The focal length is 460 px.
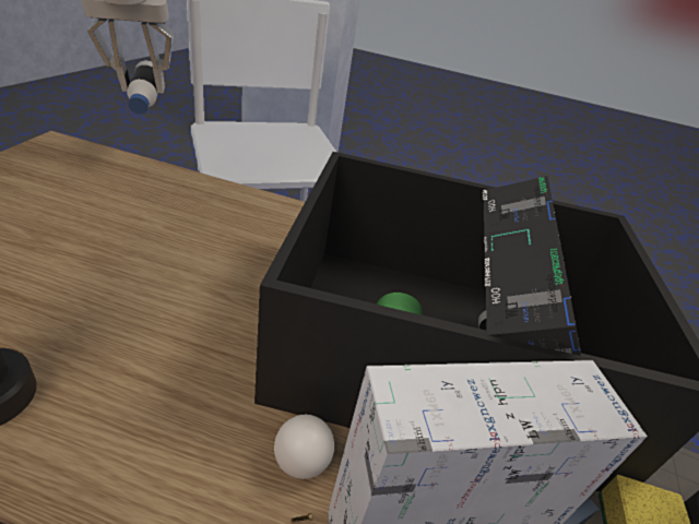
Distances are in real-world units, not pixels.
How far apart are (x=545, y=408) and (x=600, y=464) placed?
5.8cm

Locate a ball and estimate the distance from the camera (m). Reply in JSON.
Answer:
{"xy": [304, 447], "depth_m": 0.410}

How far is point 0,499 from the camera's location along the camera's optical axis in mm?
388

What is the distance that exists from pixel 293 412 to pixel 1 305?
377mm

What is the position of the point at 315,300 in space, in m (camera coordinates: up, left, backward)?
(-0.033, 0.029, -0.394)

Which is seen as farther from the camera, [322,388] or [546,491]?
[322,388]

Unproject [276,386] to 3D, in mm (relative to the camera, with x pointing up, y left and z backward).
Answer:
(-128, 75, -473)

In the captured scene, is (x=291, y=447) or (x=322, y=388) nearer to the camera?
(x=291, y=447)

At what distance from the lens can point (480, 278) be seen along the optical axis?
69.9 cm

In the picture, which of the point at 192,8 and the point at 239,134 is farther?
the point at 239,134

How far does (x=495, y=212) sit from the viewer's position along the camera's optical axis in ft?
1.602

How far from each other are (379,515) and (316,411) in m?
0.194

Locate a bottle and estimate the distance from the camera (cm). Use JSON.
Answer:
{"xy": [142, 88], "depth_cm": 75.5}

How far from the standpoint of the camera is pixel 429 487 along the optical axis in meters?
0.284

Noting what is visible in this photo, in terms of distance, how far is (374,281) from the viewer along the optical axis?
0.690 metres

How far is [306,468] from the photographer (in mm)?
411

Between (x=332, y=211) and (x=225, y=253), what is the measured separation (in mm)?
174

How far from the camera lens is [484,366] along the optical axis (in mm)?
312

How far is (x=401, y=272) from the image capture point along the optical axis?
717 millimetres

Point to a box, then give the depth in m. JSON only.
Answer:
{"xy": [526, 269], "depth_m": 0.419}
